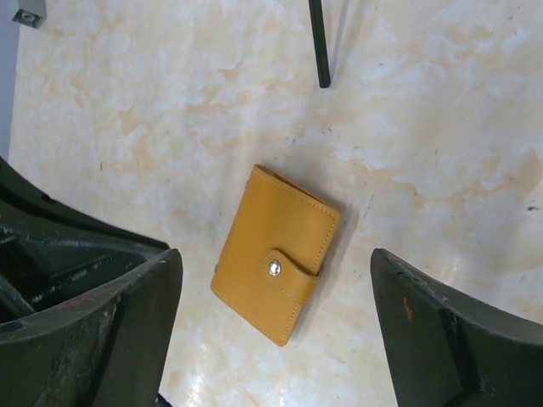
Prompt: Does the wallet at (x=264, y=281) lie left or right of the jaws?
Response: Left.

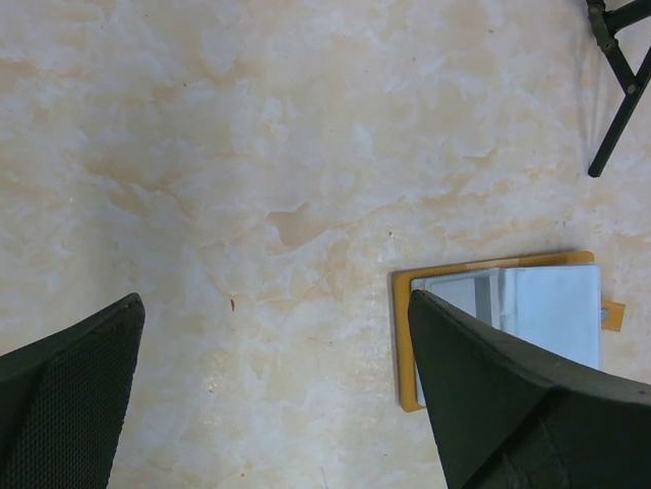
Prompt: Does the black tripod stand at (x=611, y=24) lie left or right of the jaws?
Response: Right.

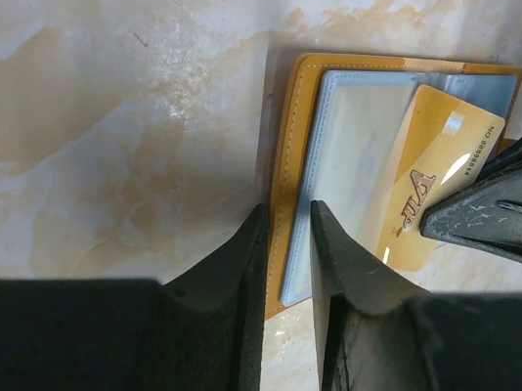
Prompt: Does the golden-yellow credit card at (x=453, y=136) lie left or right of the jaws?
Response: Right.

